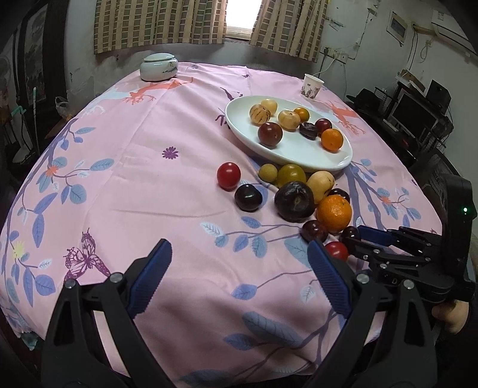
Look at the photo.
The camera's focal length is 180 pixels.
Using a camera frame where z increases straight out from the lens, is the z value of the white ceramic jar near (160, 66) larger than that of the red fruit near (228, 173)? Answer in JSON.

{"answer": "yes"}

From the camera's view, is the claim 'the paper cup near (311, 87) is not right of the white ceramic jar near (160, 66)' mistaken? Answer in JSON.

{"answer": "yes"}

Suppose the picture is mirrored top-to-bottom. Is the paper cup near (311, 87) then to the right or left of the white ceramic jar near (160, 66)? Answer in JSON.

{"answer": "right"}

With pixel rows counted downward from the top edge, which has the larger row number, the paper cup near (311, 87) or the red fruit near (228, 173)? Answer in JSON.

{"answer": "the red fruit"}

